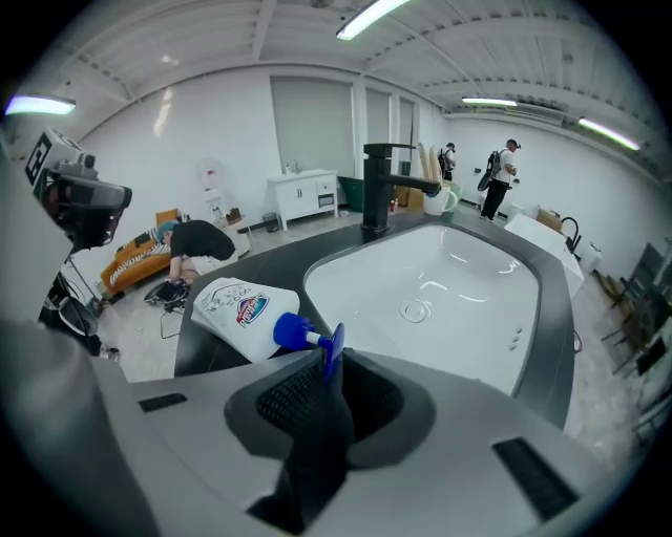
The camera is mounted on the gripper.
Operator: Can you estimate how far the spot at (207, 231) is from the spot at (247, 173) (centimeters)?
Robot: 157.8 centimeters.
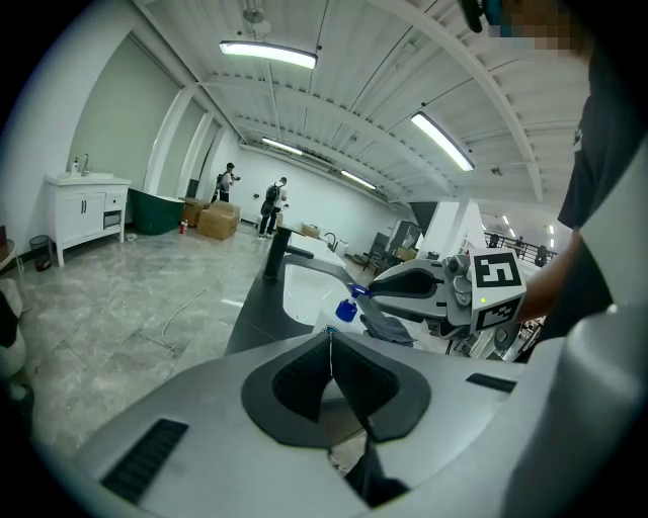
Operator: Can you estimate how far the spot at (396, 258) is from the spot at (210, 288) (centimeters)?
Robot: 404.1 centimeters.
